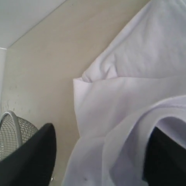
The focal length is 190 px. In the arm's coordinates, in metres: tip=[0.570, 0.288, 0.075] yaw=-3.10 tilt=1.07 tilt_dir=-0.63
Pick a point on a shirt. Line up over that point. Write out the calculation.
Shirt: pixel (147, 77)
Where the gripper would land: (163, 135)
Error right in the image ≈ -0.015 m
Error up in the image ≈ 0.053 m
Image right, in the arm's axes = (cos(yaw), sin(yaw)) = (cos(-3.10), sin(-3.10)) = (-0.999, -0.042)
Image up, in the arm's axes = (-sin(yaw), cos(yaw)) = (0.042, -0.999)
Move = error right × image right + error up × image up = -0.015 × (-0.999, -0.042) + 0.053 × (0.042, -0.999) = (0.017, -0.052) m
New position = tip + move = (0.570, 0.288) + (0.017, -0.052) = (0.587, 0.236) m
Distance to move = √(0.017² + (-0.052)²) = 0.055 m
Already lined up (within 0.02 m)? 0.055 ≥ 0.02, so no
